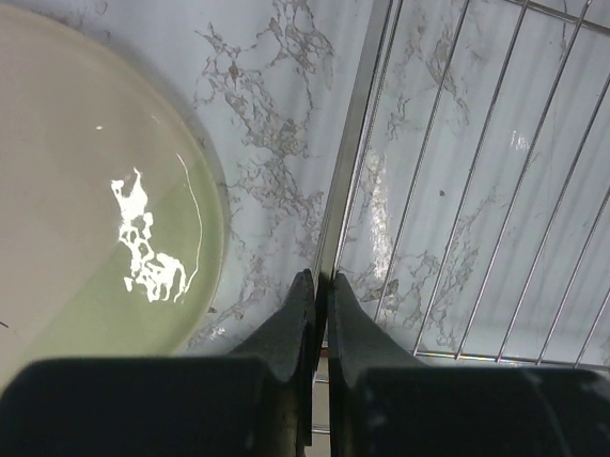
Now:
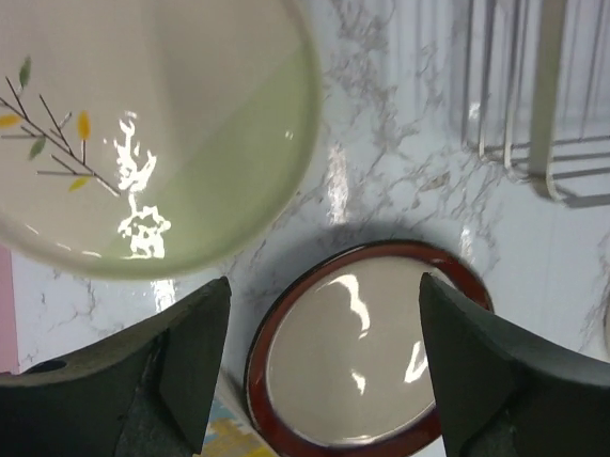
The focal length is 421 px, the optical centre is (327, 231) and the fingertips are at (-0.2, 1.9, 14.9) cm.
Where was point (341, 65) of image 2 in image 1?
[251, 175]
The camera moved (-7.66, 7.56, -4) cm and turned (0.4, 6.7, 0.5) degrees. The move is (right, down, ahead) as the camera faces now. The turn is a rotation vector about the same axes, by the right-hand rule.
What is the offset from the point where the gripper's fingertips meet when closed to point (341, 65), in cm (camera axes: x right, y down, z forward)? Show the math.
Match in image 1: (251, 175)
Lens distortion: small
Without the rotation = (251, 175) rotated by (-0.4, -6.7, -0.5) degrees = (198, 177)
Parallax in x = 198 − 341 = -143 px
Pixels from centre = 198 − 327 = -129 px
Depth = (focal length × move right − pixels from centre × move ahead) / parallax = (421 × (-7.66) − (-129) × (-4)) / (-143) = (-3224.86 − 516) / (-143) = -3740.86 / (-143) = 26.2 cm
Right of the camera = (x − centre x) × depth / focal length = (341 − 327) × 26.2 / 421 = 0.9 cm
Down from the camera = (y − centre y) × depth / focal length = (65 − 231) × 26.2 / 421 = -10.3 cm
Offset = (right, down, depth) − fingertips = (0.9, -10.3, 26.2) − (-0.2, 1.9, 14.9) = (1.1, -12.2, 11.3) cm
Between the fingers? no
